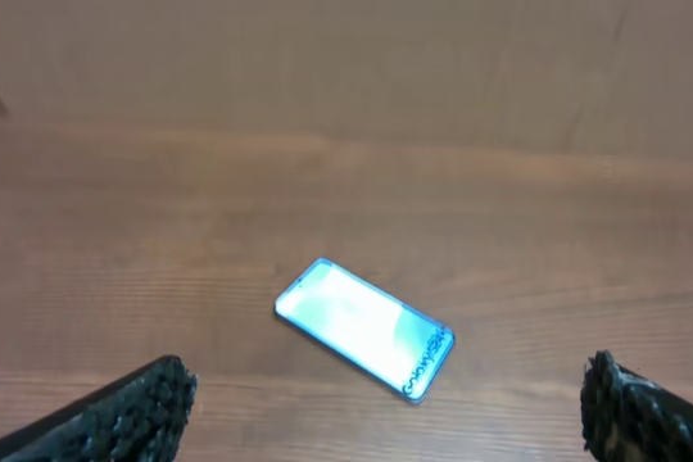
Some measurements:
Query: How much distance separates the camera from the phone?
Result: 0.370 meters
